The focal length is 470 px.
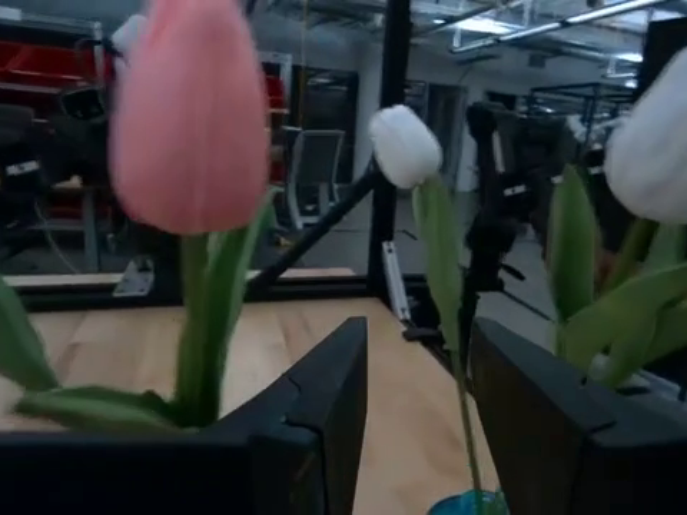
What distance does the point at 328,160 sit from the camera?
318.7cm

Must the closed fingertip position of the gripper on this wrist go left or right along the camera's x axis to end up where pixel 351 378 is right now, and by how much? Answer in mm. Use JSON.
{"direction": "left", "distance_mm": 18}

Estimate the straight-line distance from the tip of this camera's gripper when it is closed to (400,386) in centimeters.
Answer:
48.0

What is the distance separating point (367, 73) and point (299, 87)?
72.5 centimetres

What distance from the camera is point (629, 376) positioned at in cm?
19.3

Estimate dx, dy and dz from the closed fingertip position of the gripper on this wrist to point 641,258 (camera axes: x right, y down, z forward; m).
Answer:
(0.075, -0.020, 0.031)

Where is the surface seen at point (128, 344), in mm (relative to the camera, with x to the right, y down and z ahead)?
(-290, 118, 653)

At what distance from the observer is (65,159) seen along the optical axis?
499 millimetres

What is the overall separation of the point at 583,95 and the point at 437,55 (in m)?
1.532

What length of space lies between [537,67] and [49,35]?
4156mm

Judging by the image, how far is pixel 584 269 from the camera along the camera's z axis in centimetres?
15.4

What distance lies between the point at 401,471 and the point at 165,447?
43.5 centimetres

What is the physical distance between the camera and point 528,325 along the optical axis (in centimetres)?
287.1

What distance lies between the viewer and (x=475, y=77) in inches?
177.03

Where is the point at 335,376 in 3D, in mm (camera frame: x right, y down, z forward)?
(-1, 19, 74)

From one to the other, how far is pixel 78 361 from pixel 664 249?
0.647m

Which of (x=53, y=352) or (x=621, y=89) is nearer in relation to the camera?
(x=53, y=352)

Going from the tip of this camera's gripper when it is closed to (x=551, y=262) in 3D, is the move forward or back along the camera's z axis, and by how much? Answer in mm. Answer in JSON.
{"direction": "forward", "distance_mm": 52}

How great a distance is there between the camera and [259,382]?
1.865 ft

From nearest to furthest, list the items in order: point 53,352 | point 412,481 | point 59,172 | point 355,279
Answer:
point 412,481
point 59,172
point 53,352
point 355,279

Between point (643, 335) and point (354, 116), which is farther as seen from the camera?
point (354, 116)

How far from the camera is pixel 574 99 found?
4.488 meters

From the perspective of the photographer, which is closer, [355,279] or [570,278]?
[570,278]

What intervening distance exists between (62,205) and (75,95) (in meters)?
2.872

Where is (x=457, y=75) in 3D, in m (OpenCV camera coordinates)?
(1.130, -1.800, 4.495)

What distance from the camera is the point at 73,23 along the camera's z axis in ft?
12.113

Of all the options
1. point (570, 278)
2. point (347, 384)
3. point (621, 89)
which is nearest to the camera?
point (347, 384)
